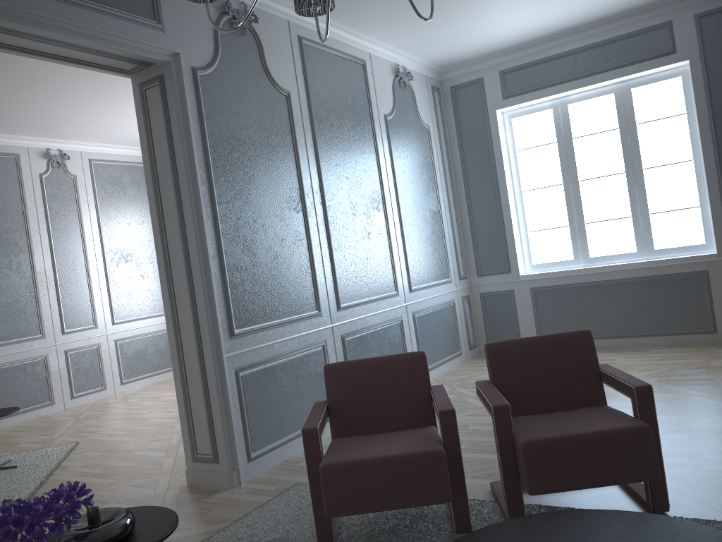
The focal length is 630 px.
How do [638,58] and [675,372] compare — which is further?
[638,58]

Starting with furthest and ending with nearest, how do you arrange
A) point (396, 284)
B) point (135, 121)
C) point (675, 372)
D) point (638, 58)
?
point (135, 121) > point (638, 58) > point (396, 284) > point (675, 372)

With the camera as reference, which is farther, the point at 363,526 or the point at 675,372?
the point at 675,372

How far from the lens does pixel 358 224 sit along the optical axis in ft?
14.7

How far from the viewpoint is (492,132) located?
5.82m

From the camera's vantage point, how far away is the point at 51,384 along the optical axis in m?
6.17

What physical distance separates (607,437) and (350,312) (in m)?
2.33

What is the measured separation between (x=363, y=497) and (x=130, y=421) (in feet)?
11.9

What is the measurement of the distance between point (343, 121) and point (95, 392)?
4142mm

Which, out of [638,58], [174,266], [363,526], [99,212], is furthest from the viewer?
[99,212]

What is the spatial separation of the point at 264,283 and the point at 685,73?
3.92m

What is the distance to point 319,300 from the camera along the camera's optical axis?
395cm

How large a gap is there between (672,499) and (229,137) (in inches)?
106

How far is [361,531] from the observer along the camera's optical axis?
2420mm

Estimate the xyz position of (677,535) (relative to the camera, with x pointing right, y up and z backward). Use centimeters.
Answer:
(81, -70, -159)

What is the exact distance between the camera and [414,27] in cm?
474

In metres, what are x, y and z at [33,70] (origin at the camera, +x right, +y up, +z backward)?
(-2.36, 1.37, -4.50)

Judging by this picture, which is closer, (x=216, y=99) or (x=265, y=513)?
(x=265, y=513)

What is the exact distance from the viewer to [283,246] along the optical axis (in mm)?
3737

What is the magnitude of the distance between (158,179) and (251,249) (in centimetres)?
61

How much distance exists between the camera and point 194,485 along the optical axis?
3295mm

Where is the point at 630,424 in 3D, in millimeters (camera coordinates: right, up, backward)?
(921, -561, -2136)

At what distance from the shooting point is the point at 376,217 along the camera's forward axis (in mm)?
4702
